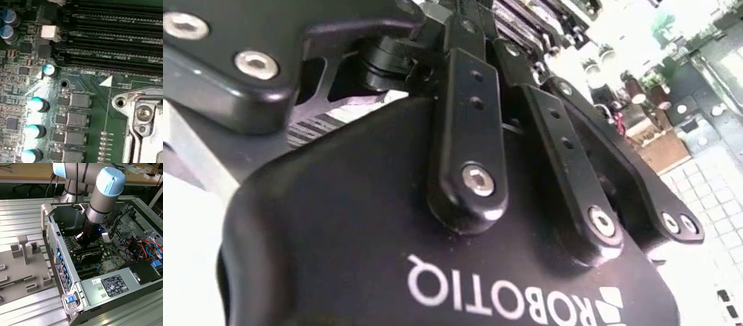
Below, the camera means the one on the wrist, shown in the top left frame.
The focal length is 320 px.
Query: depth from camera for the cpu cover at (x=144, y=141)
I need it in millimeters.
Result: 161 mm
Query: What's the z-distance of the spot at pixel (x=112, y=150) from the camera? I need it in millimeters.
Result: 167 mm
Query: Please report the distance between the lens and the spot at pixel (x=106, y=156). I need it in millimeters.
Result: 167 mm
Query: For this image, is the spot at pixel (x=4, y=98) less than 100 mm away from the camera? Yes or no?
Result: No
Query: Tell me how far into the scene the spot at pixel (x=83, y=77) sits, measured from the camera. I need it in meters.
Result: 0.176 m
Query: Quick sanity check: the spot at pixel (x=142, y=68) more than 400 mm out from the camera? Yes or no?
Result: No
